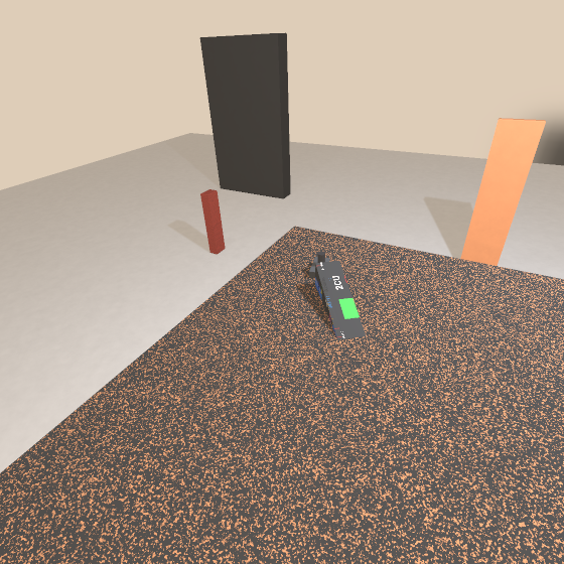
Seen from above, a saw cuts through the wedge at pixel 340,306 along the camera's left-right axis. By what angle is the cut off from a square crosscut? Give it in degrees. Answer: 7 degrees.
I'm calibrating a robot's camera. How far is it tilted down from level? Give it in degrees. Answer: 33 degrees.
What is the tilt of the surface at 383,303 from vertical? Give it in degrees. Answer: 90 degrees.
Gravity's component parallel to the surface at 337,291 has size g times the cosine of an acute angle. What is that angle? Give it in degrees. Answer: 74 degrees.
